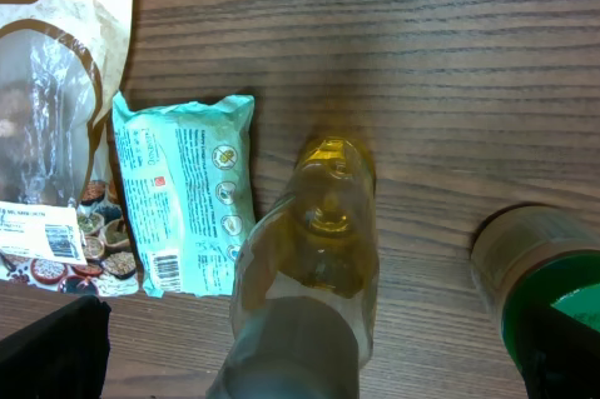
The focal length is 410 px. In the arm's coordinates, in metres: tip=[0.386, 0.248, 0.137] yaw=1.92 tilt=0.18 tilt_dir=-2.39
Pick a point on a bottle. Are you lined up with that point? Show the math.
Bottle: pixel (307, 260)
Where the gripper would land: (321, 320)
Offset right in the picture ≈ -0.004 m
Offset up in the picture ≈ 0.009 m
Picture right, in the arm's axes = (cos(yaw), sin(yaw)) = (cos(1.92), sin(1.92)) = (-0.342, 0.940)
Picture up, in the arm's axes = (-sin(yaw), cos(yaw)) = (-0.940, -0.342)
Move = offset right × picture right + offset up × picture up = -0.004 × (-0.342, 0.940) + 0.009 × (-0.940, -0.342) = (-0.007, -0.007) m
Goal = tip + move = (0.386, 0.248) + (-0.007, -0.007) = (0.379, 0.241) m
Distance to move = √((-0.007)² + (-0.007)²) = 0.010 m
Lined up (within 0.02 m)? 0.010 < 0.02, so yes
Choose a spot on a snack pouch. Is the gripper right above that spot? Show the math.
Snack pouch: pixel (182, 141)
Where the gripper would land: (321, 320)
Offset right in the picture ≈ -0.080 m
Offset up in the picture ≈ 0.018 m
Picture right, in the arm's axes = (cos(yaw), sin(yaw)) = (cos(1.92), sin(1.92)) = (-0.342, 0.940)
Picture up, in the arm's axes = (-sin(yaw), cos(yaw)) = (-0.940, -0.342)
Move = offset right × picture right + offset up × picture up = -0.080 × (-0.342, 0.940) + 0.018 × (-0.940, -0.342) = (0.010, -0.081) m
Goal = tip + move = (0.386, 0.248) + (0.010, -0.081) = (0.396, 0.167) m
Distance to move = √(0.010² + (-0.081)²) = 0.082 m
Lined up (within 0.02 m)? 0.082 ≥ 0.02, so no
